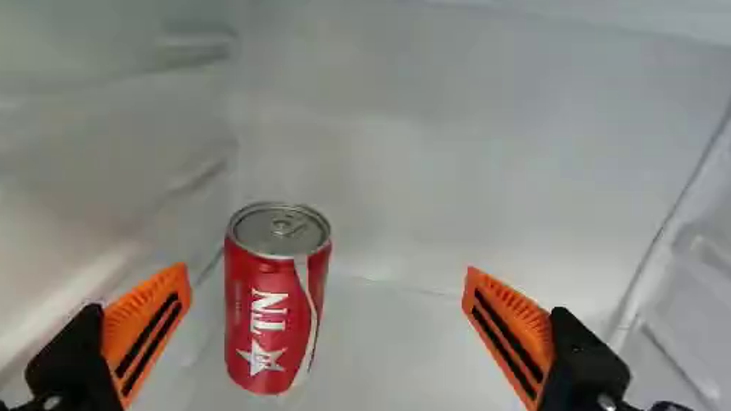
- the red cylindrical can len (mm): 110
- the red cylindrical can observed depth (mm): 175
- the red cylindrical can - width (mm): 53
